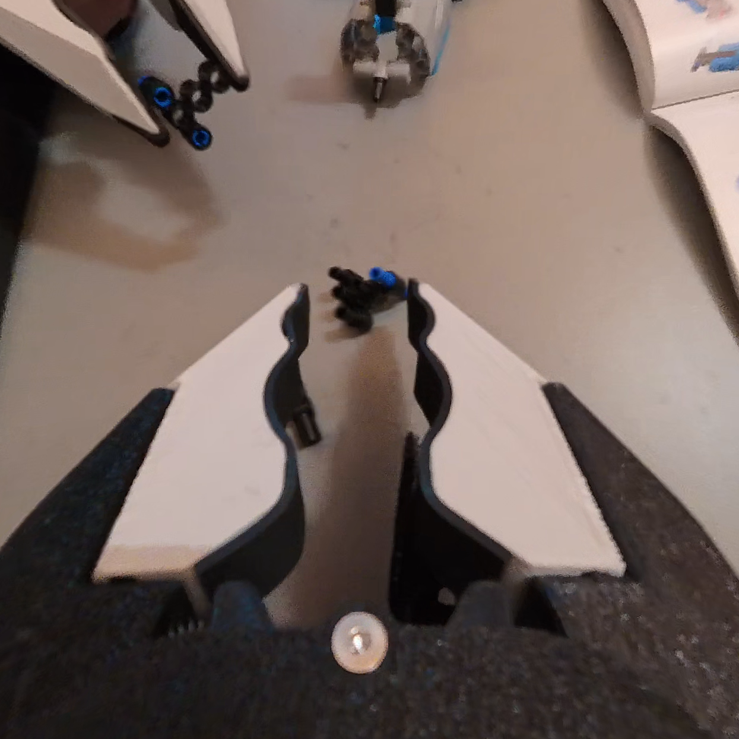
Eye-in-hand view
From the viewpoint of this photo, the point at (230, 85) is 5.6 inches away.
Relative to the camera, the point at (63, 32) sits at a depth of 4.9 inches.
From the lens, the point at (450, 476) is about 3.0 inches away.
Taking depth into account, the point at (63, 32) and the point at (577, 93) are 7.2 inches apart.
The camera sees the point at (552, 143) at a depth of 7.3 inches.
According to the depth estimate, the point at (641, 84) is 7.1 inches from the camera.
